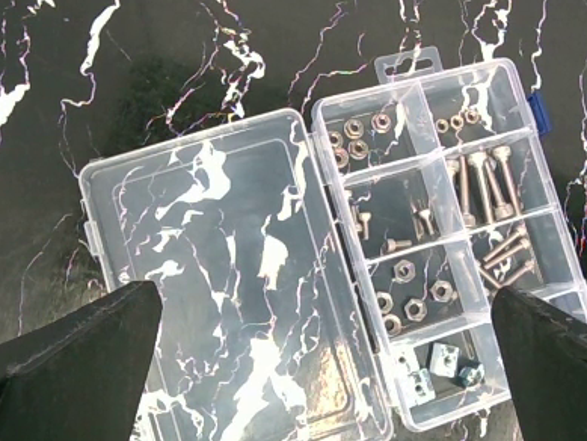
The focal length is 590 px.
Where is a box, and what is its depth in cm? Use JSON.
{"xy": [282, 375], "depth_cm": 35.7}
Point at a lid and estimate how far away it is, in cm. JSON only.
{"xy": [216, 213], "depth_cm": 36.1}
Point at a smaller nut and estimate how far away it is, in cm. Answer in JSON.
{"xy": [414, 307], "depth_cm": 37.4}
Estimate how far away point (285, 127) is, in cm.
37.3
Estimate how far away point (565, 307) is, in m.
0.38
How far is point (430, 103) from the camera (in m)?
0.39
